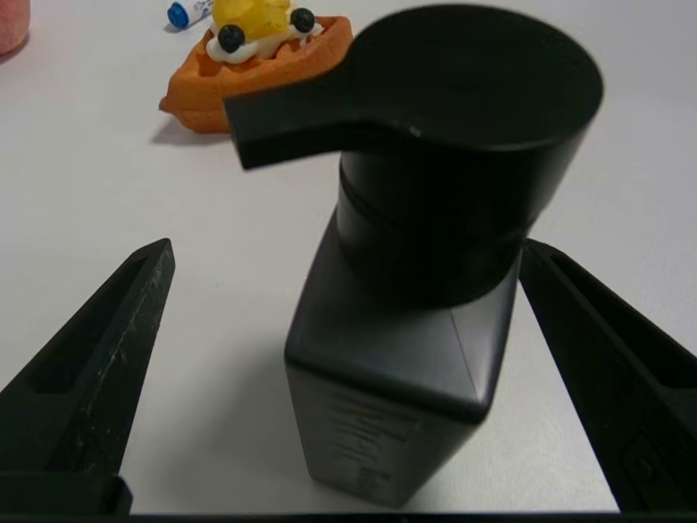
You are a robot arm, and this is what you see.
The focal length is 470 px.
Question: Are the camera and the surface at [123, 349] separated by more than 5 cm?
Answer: yes

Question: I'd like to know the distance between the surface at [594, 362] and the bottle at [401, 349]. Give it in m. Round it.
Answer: Roughly 0.04 m in a straight line.

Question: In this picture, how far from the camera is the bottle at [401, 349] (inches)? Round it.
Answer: Close to 3 in.

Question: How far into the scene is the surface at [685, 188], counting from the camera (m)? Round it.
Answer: That's 0.25 m.

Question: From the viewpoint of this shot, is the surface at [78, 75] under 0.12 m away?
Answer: no

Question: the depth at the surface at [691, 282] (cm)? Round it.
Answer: The camera is 22 cm from the surface at [691, 282].

